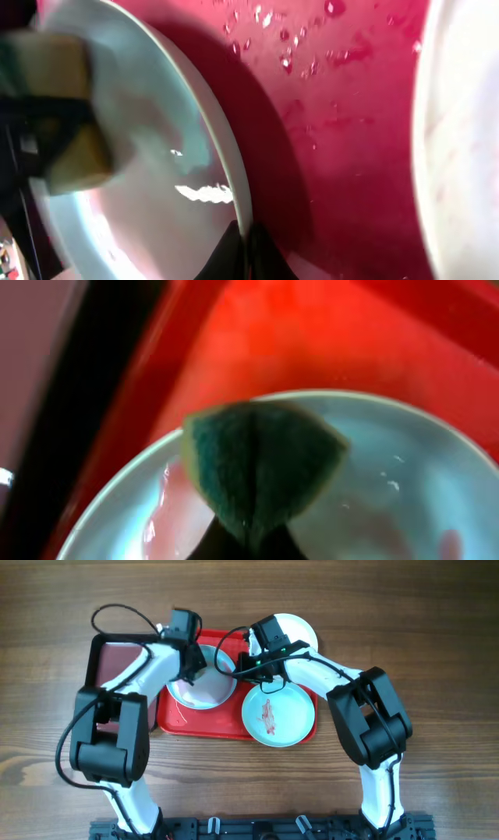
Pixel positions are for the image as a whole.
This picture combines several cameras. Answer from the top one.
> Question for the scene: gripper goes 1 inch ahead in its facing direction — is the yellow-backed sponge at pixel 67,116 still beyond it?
yes
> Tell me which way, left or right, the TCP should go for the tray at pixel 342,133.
The answer is right.
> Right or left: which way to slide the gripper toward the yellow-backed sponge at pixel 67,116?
It's left for the yellow-backed sponge at pixel 67,116.
